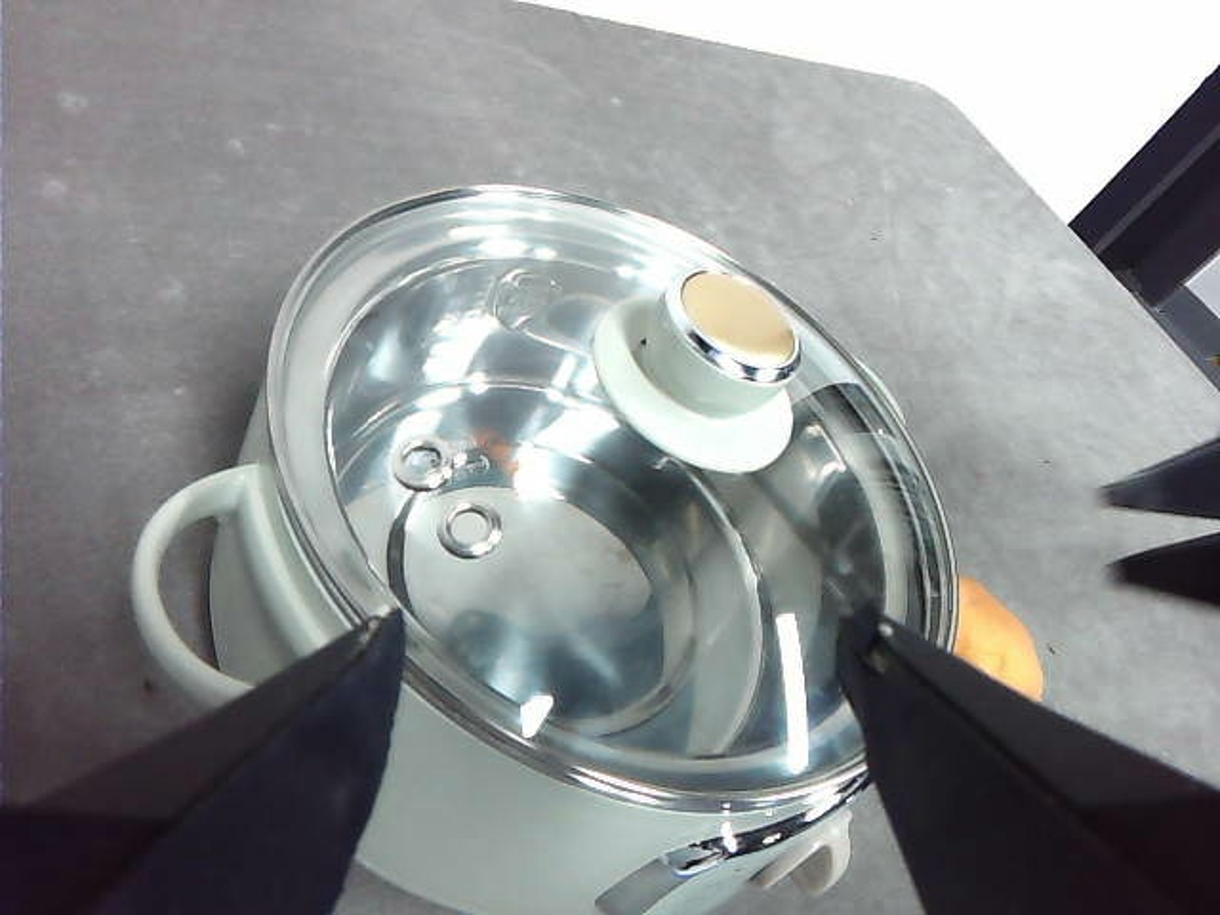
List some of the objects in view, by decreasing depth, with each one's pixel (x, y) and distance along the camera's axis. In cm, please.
- orange object: [990, 637]; 40.9 cm
- glass pot lid: [622, 502]; 39.7 cm

